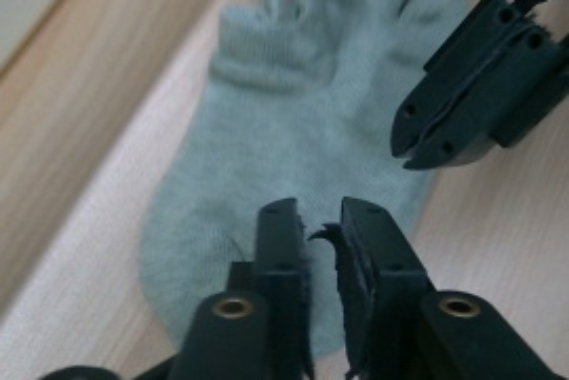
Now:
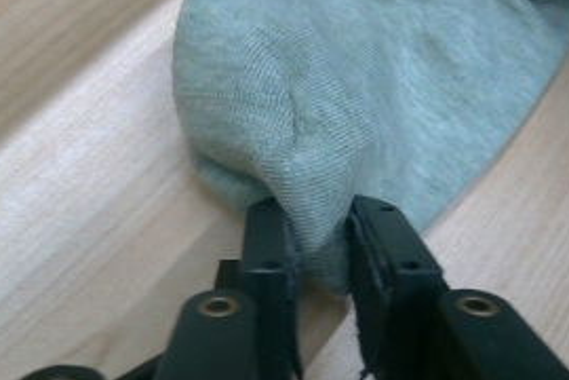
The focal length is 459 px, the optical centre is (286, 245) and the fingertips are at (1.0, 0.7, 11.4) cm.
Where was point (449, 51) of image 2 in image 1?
[361, 123]
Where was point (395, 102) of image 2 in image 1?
[333, 174]
